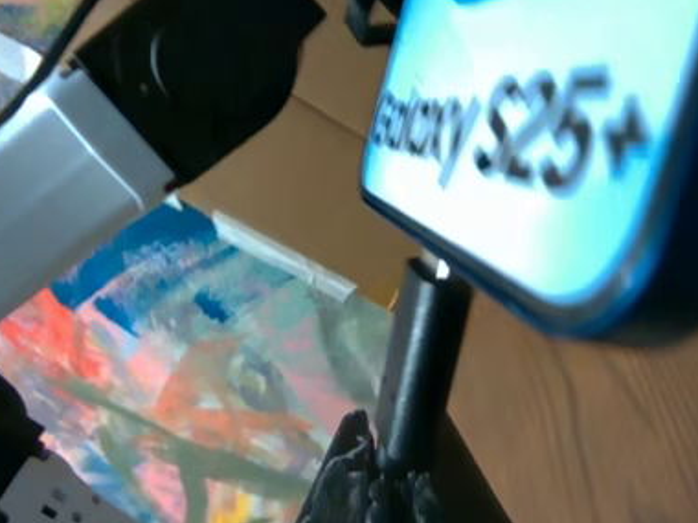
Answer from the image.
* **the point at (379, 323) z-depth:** 93.1 centimeters
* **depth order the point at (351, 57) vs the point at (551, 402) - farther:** the point at (351, 57)
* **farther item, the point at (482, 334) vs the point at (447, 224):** the point at (482, 334)
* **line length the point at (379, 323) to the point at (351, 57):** 40.8 centimeters
